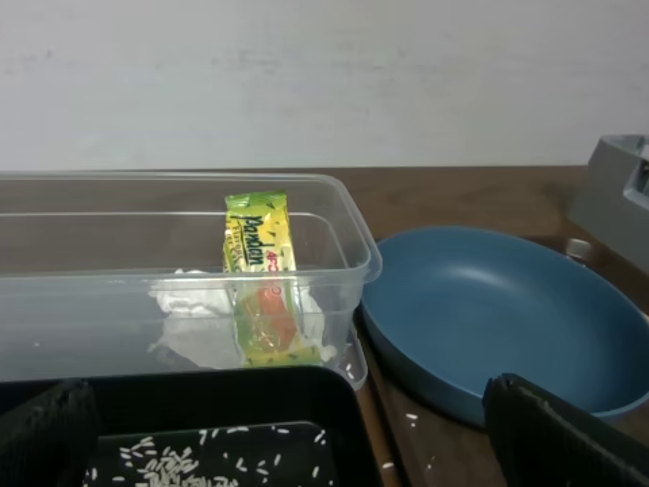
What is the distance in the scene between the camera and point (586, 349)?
337mm

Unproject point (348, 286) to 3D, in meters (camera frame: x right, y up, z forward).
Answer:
(0.012, -0.024, 0.246)

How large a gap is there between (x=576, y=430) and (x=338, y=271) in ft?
0.565

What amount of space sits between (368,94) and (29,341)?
496 millimetres

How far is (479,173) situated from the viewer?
2.190 ft

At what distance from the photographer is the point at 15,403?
225 mm

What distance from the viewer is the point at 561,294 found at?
37.3 centimetres

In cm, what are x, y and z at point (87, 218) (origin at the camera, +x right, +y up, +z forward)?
(-18.4, 1.9, 32.5)

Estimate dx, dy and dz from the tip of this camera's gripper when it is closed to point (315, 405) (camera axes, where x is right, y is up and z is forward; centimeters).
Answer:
(0.3, -6.4, 17.1)

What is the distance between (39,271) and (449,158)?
0.557 metres

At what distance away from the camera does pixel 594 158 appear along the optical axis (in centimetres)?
53.1

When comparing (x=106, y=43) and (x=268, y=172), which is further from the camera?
(x=268, y=172)

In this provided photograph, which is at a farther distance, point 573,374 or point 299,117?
point 299,117

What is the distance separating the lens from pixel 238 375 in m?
0.248

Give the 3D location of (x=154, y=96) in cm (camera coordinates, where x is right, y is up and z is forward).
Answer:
(-21.1, 18.2, 52.7)

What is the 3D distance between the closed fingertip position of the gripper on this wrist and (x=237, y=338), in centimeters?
17.2

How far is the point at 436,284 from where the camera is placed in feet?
1.298

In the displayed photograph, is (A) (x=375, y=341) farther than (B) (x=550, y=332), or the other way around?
(B) (x=550, y=332)

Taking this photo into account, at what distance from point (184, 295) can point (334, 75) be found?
428 millimetres

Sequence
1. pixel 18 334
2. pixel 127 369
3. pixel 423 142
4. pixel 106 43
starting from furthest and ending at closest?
1. pixel 423 142
2. pixel 106 43
3. pixel 127 369
4. pixel 18 334

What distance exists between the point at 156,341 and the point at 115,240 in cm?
13.3

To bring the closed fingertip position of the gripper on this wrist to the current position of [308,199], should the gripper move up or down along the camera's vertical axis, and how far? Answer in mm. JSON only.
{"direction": "up", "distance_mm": 68}

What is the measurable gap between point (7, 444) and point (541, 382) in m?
0.334

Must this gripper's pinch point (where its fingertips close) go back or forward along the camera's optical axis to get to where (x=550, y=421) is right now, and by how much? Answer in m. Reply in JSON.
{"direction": "back", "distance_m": 0.018}

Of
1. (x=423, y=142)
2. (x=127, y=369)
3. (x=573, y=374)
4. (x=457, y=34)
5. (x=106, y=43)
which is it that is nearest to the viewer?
(x=127, y=369)

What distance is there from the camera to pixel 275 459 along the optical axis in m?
0.248

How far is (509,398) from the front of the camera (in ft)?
0.298
